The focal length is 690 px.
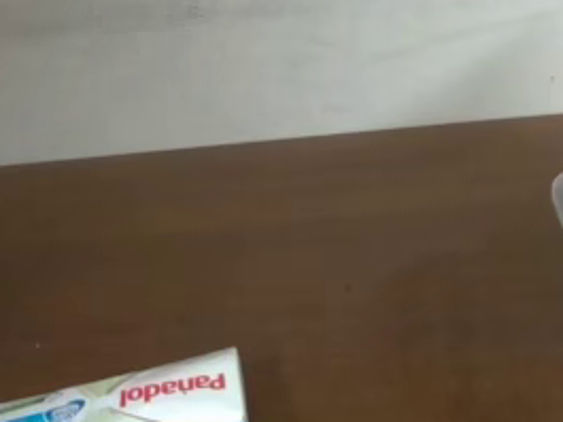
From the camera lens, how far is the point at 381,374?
0.349 m

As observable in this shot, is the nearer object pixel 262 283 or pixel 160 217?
pixel 262 283

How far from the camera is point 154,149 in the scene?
2.172 ft

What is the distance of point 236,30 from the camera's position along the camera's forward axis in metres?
0.599

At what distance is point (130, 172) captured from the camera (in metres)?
0.629

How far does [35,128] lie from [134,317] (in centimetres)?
30.5

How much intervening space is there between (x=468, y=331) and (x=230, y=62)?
348 millimetres

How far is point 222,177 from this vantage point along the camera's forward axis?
0.590 m

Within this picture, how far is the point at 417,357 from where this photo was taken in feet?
1.165

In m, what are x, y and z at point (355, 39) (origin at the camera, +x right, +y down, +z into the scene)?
(0.065, -0.147, 0.589)

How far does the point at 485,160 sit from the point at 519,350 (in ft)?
0.757

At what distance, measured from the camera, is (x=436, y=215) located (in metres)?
0.476

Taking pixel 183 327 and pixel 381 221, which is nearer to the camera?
pixel 183 327

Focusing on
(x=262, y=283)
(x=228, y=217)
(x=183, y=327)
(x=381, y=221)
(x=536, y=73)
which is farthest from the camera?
(x=536, y=73)

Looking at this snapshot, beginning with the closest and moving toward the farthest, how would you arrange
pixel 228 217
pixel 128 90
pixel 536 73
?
pixel 228 217
pixel 536 73
pixel 128 90

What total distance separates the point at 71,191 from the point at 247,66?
0.185 metres

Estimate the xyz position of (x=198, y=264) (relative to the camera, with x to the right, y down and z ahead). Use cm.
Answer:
(-5.4, 3.6, 47.5)

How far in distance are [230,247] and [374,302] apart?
0.410 ft

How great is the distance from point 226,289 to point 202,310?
0.022 meters

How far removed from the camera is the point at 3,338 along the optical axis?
43.6cm

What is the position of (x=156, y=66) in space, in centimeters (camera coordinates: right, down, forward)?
(-10.7, -12.6, 62.3)

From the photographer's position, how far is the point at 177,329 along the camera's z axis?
413 mm

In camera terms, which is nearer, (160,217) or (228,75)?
(160,217)
